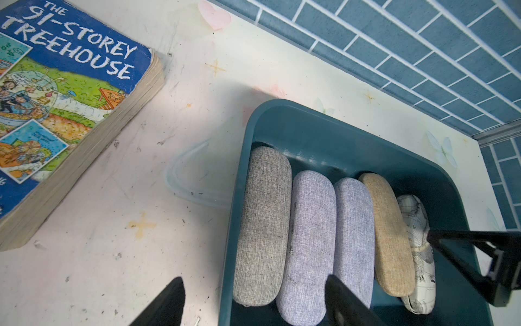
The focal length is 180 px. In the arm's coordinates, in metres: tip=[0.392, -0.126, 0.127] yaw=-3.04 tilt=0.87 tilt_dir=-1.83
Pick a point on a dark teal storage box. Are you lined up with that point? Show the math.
Dark teal storage box: at (323, 145)
Spot straight below the gripper: (232, 266)
Error right in the picture ≈ 0.132 m
Error up in the picture ≈ 0.131 m
Picture right, in the arm's axes = (cos(yaw), sin(yaw)) = (cos(-3.04), sin(-3.04)) = (-0.995, -0.101)
Picture up, in the arm's axes = (-sin(yaw), cos(yaw)) = (0.101, -0.995)
Move = error right * picture right + error up * picture up = 0.132 * (-0.995, -0.101) + 0.131 * (0.101, -0.995) = (-0.118, -0.144) m
New position = tip + move = (0.392, -0.126) + (-0.118, -0.144) = (0.274, -0.270) m
Distance to move = sqrt((-0.118)^2 + (-0.144)^2) = 0.186 m
Lined up (within 0.02 m)? 0.186 >= 0.02, so no
